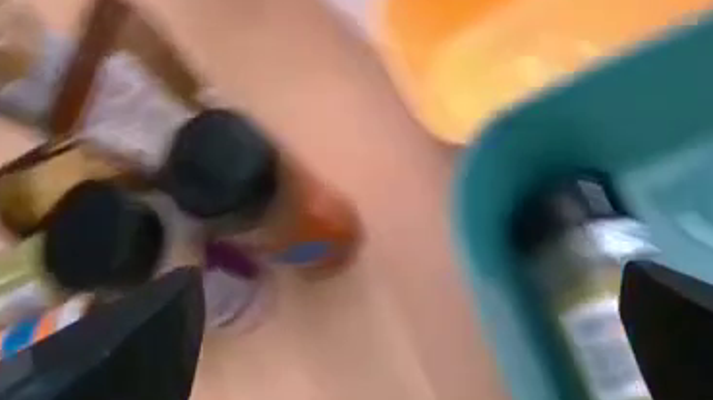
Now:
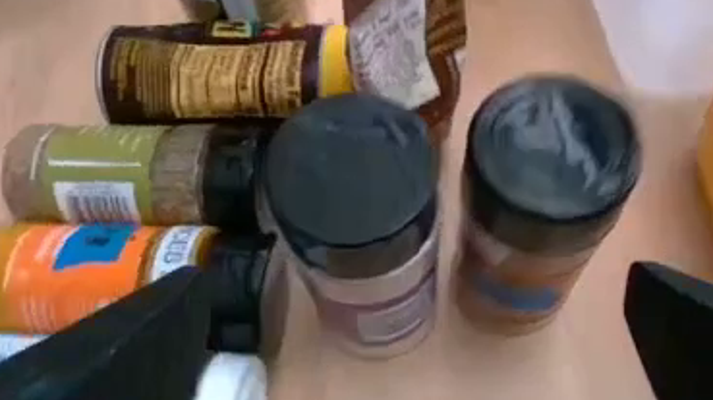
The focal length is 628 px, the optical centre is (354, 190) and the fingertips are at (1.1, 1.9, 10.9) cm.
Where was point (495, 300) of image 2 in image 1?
[287, 262]
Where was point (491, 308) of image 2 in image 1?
[296, 266]
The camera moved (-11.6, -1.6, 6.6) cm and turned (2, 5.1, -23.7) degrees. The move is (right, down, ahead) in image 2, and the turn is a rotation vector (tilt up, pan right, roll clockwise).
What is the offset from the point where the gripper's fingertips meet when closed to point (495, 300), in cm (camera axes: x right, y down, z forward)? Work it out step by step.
In image 1: (287, 262)
Lens distortion: small
Without the rotation = (287, 262) rotated by (-2, -5.1, 23.7) degrees = (203, 240)
Shift in x = 203 - 495 = -292 px
Pixels from centre = 203 - 354 = -151 px
Depth = (focal length * move right - pixels from centre * move ahead) / shift = (628 * (-11.6) - (-151) * 6.6) / (-292) = (-7284.8 - (-996.6)) / (-292) = -6288.2 / (-292) = 21.5 cm
Right of the camera = (x - centre x) * depth / focal length = (495 - 354) * 21.5 / 628 = 4.8 cm
Down from the camera = (y - centre y) * depth / focal length = (300 - 190) * 21.5 / 628 = 3.8 cm
From the fingertips = (right, down, depth) - fingertips = (4.8, 3.8, 21.5) - (1.1, 1.9, 10.9) = (3.7, 1.9, 10.6) cm
Between the fingers? no
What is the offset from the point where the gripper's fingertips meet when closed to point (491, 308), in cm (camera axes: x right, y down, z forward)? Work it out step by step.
In image 1: (296, 266)
Lens distortion: small
Without the rotation = (296, 266) rotated by (-2, -5.1, 23.7) degrees = (209, 247)
Shift in x = 209 - 491 = -282 px
Pixels from centre = 209 - 354 = -145 px
Depth = (focal length * move right - pixels from centre * move ahead) / shift = (628 * (-11.6) - (-145) * 6.6) / (-282) = (-7284.8 - (-957)) / (-282) = -6327.8 / (-282) = 22.4 cm
Right of the camera = (x - centre x) * depth / focal length = (491 - 354) * 22.4 / 628 = 4.9 cm
Down from the camera = (y - centre y) * depth / focal length = (308 - 190) * 22.4 / 628 = 4.2 cm
From the fingertips = (right, down, depth) - fingertips = (4.9, 4.2, 22.4) - (1.1, 1.9, 10.9) = (3.8, 2.3, 11.5) cm
Between the fingers? no
